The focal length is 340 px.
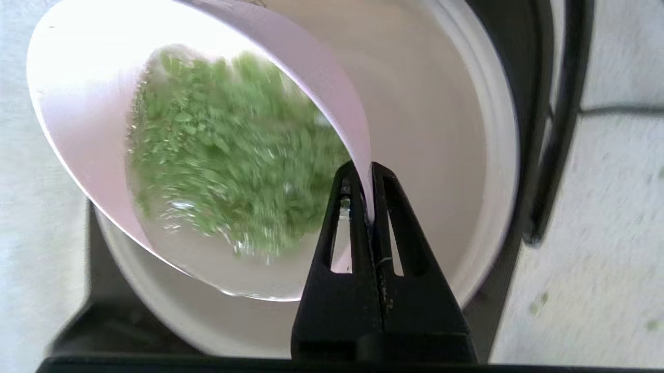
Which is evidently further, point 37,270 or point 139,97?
point 37,270

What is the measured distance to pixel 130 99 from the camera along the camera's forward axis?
16.0 centimetres

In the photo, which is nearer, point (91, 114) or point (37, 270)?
point (91, 114)

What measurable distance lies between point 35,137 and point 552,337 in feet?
2.246

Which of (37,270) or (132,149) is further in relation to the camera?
(37,270)

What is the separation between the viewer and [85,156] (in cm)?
15.5

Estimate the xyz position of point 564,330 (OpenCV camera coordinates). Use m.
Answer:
(0.220, 0.135, 0.317)

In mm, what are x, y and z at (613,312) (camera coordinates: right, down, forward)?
(257, 114, 305)

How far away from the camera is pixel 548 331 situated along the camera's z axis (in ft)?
1.053

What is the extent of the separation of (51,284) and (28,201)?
0.413ft

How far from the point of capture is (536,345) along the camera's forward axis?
0.324 m

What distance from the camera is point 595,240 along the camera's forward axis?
0.311 m

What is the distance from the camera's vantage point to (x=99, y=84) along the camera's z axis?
149 millimetres

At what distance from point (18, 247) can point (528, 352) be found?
69.0cm

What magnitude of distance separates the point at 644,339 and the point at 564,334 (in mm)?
61

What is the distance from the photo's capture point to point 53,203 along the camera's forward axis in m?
0.472

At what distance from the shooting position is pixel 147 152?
16.6 centimetres

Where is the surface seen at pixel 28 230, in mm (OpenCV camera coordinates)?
(-452, 62, 489)

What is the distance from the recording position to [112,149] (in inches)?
6.40

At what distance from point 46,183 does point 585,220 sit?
667 mm

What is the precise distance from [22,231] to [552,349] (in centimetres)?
70.1
